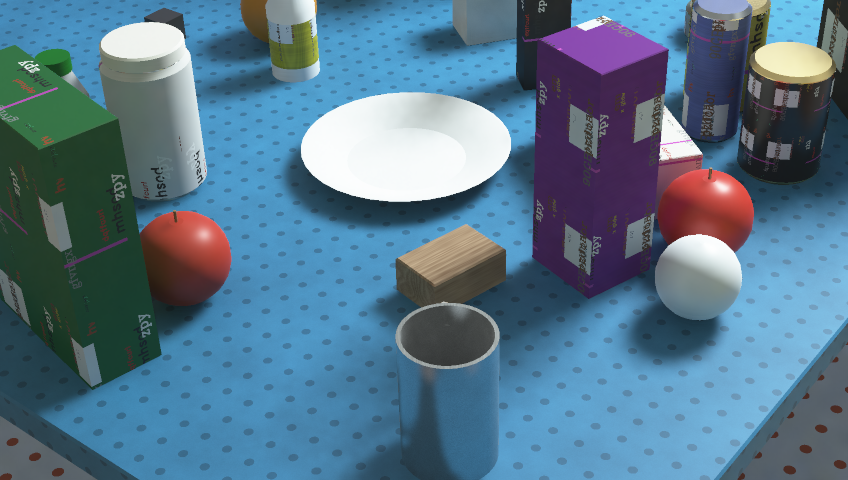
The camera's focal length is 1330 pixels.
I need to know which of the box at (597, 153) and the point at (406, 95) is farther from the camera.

the point at (406, 95)

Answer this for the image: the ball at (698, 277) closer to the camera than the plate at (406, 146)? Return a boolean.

true

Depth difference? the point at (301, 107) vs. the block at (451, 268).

0.29 meters

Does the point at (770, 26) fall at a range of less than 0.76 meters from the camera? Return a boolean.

false

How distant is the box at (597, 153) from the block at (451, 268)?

0.15 meters

